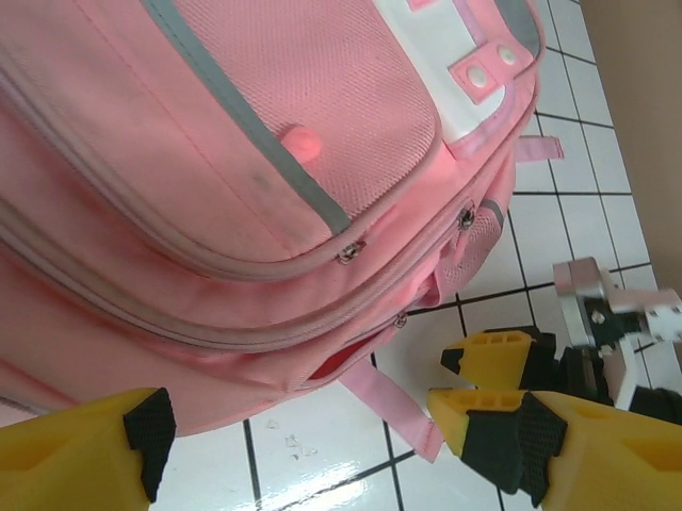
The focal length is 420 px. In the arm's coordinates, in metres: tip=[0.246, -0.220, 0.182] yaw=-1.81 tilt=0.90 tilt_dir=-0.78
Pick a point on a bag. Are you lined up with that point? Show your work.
Bag: at (245, 181)
Going straight down, the gripper lands at: (235, 396)
Error right in the image ~ -0.010 m (as if seen from straight overhead; perspective puts the point's pixel right of the landing spot)
Error up in the image ~ 0.074 m
Image right, in the arm's axes = (cos(yaw), sin(yaw)) = (cos(-1.81), sin(-1.81)) = (-0.237, -0.972)
Image up, in the arm's axes = (-sin(yaw), cos(yaw)) = (0.972, -0.237)
Move = error right * image right + error up * image up = -0.010 * (-0.237, -0.972) + 0.074 * (0.972, -0.237) = (0.074, -0.008) m
New position = tip + move = (0.246, -0.220) + (0.074, -0.008) = (0.320, -0.228) m
Length of the move = sqrt(0.074**2 + (-0.008)**2) = 0.074 m
Lined up (within 0.02 m)? 0.074 >= 0.02, so no
